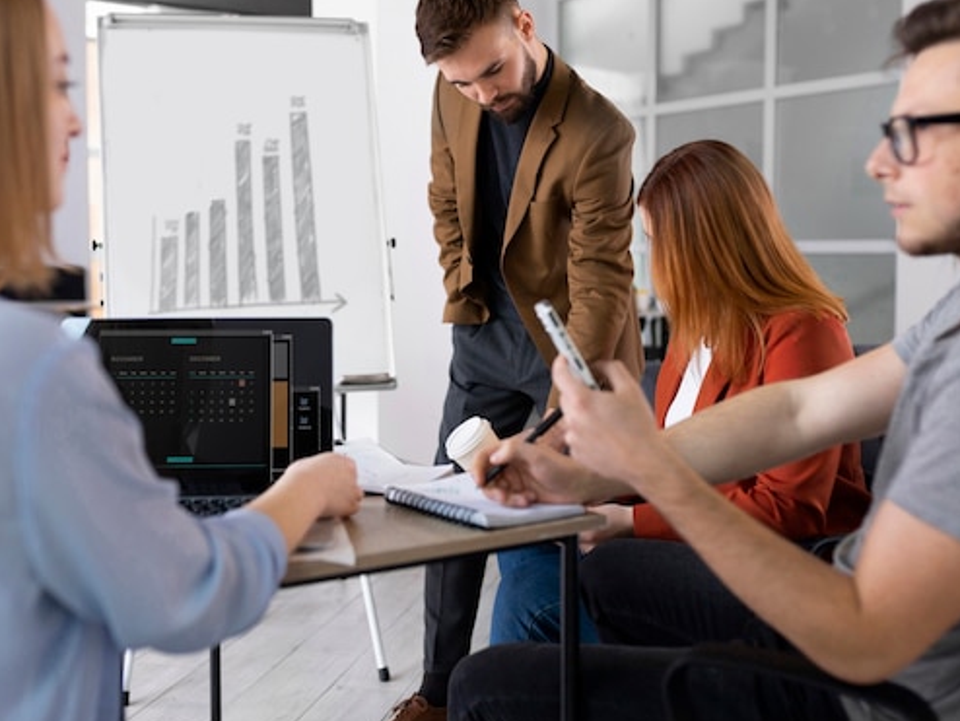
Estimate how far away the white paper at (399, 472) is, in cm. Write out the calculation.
Endpoints: (336, 446), (440, 478)
True size ≈ 17.3 cm
Size in pixels = √((440 - 336)² + (478 - 446)²) = 109 px
Focal length ≈ 1130 px
Depth = focal length × true size / size in pixels = 1130 × 17.3 / 109 = 179.3 cm
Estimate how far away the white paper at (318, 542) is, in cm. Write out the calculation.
Endpoints: (290, 556), (355, 556)
True size ≈ 7.6 cm
Size in pixels = 355 - 290 = 65 px
Depth = focal length × true size / size in pixels = 1130 × 7.6 / 65 = 132.1 cm
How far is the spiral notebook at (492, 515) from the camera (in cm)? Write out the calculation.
Endpoints: (385, 491), (584, 513)
True size ≈ 26.6 cm
Size in pixels = √((584 - 385)² + (513 - 491)²) = 200 px
Depth = focal length × true size / size in pixels = 1130 × 26.6 / 200 = 150.3 cm
